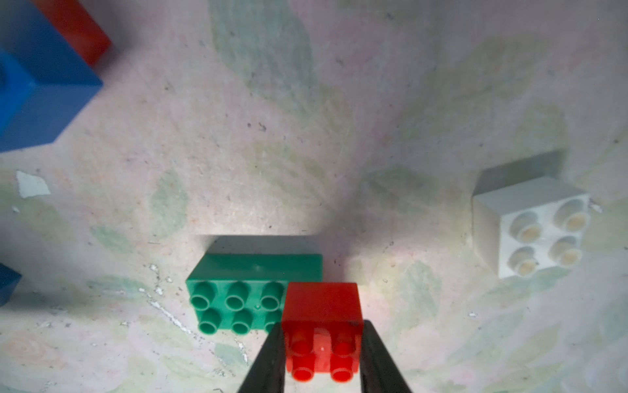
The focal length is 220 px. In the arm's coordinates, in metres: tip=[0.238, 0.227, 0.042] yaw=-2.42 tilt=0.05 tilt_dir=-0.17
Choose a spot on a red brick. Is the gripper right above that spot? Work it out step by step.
Red brick: at (322, 302)
Spot straight below the gripper: (318, 328)
Error right in the picture ≈ 0.001 m
Error up in the picture ≈ 0.016 m
Picture right, in the arm's axes = (cos(yaw), sin(yaw)) = (cos(-2.42), sin(-2.42)) = (-0.751, -0.661)
Picture up, in the arm's axes = (-sin(yaw), cos(yaw)) = (0.661, -0.751)
Move = error right * picture right + error up * picture up = 0.001 * (-0.751, -0.661) + 0.016 * (0.661, -0.751) = (0.010, -0.013) m
Goal = tip + move = (0.238, 0.227) + (0.010, -0.013) = (0.248, 0.214) m
Length of the move = sqrt(0.010^2 + (-0.013)^2) = 0.016 m
Lined up (within 0.02 m)? 0.016 < 0.02, so yes
